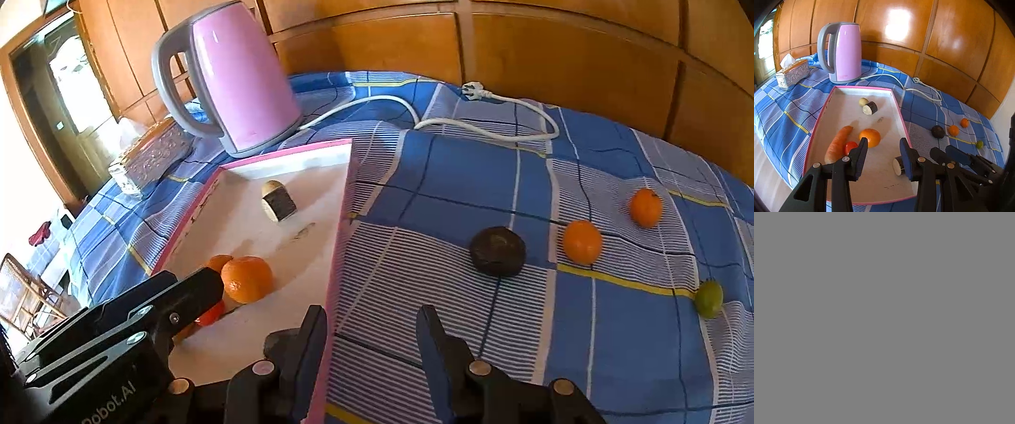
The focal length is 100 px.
Compute the depth of the carrot at pixel 838,143 in camera coordinates. [metres] Just the number.
0.160
Compute the depth of the pink kettle at pixel 843,52 in camera coordinates. [metres] Just the number.
0.278
Compute the depth of the pink-rimmed tray at pixel 899,117 in camera coordinates. [metres] Just the number.
0.235
Compute the depth of the point at 915,116 in camera coordinates. [metres] Just the number.
0.298
